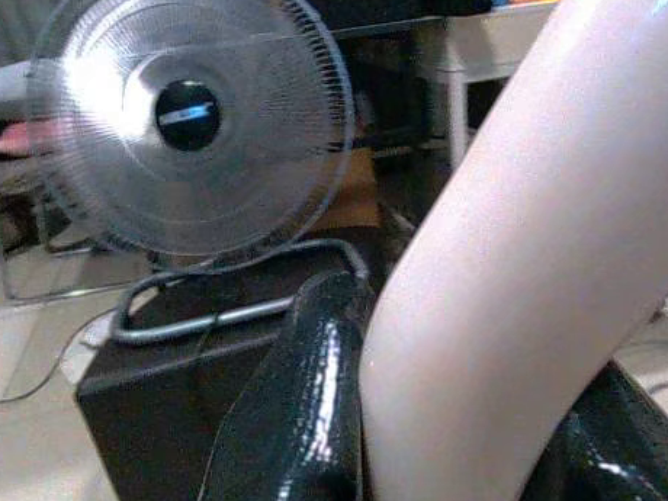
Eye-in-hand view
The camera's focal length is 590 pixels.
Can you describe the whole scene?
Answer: A round fan with a wire guard stands in a cluttered indoor space with a light tiled floor, near a dark box-shaped object with a metal tube frame on it. A large, smooth, pale object fills much of the right side, next to shiny black gripper fingers. Pale table or desk legs can be seen in the background.
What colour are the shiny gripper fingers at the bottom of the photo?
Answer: Black
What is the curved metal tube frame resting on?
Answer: The metal tube frame is on top of a dark box-shaped object.
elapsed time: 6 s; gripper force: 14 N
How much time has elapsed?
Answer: 6 s
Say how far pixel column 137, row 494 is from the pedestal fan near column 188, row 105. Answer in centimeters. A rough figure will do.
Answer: 54 centimetres
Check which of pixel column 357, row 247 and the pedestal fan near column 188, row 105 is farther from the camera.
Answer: Pixel column 357, row 247
